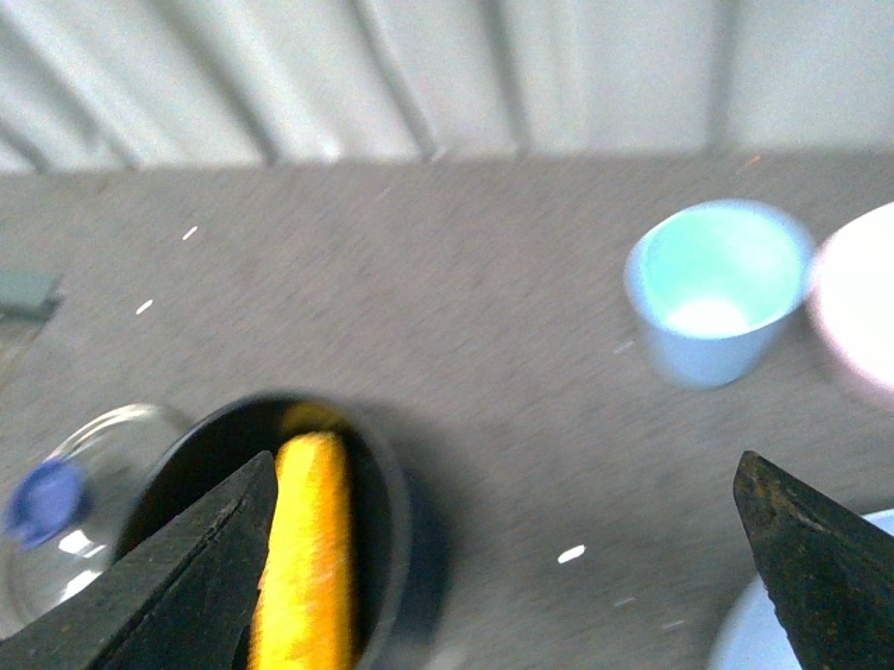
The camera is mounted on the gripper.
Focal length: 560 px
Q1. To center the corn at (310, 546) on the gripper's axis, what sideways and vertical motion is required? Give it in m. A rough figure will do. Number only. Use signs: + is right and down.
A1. [-0.08, 0.18]

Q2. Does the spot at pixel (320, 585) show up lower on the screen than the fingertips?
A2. yes

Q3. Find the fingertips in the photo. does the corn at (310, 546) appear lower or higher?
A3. lower

